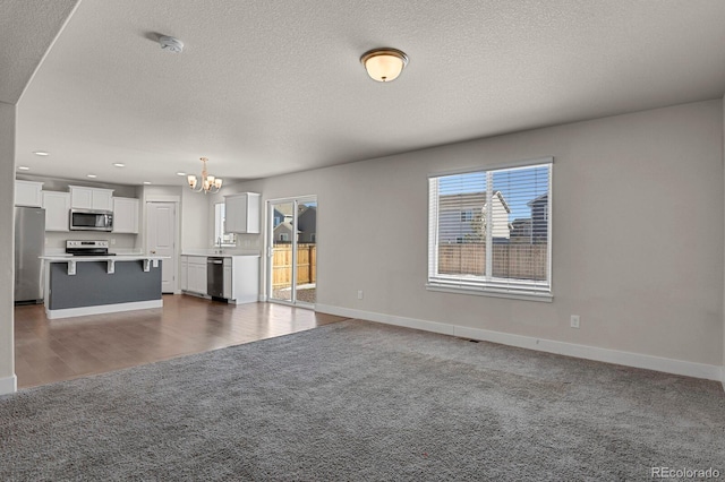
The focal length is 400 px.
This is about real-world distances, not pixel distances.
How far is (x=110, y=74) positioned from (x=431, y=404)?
11.2 ft

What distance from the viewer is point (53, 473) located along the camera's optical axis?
6.45 feet

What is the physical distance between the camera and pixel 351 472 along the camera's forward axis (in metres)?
2.01

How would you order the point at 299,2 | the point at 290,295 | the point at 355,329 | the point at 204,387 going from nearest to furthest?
the point at 299,2 → the point at 204,387 → the point at 355,329 → the point at 290,295

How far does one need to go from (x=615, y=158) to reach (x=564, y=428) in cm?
272

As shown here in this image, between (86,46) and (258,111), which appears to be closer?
(86,46)

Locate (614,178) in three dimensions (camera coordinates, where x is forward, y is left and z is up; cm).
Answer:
(390, -248, 62)

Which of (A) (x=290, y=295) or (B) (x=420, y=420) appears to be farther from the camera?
(A) (x=290, y=295)

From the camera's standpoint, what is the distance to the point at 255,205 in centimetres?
786

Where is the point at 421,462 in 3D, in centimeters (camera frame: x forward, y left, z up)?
(211, -32, -118)

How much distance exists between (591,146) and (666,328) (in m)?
1.87

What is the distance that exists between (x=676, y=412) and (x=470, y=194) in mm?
2953

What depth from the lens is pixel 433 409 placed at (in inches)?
109

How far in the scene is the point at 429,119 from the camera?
4.08 m

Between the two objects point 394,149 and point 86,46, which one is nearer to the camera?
point 86,46

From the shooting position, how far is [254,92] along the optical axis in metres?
3.37

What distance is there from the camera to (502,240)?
4645mm

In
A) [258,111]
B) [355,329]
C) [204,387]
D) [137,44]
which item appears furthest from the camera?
[355,329]

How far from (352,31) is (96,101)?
2636mm

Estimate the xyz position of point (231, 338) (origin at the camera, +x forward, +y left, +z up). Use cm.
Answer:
(475, 157, -117)

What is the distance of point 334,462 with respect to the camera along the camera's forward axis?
209 cm

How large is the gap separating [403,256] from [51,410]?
13.3 feet

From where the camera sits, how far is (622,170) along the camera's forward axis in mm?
3855
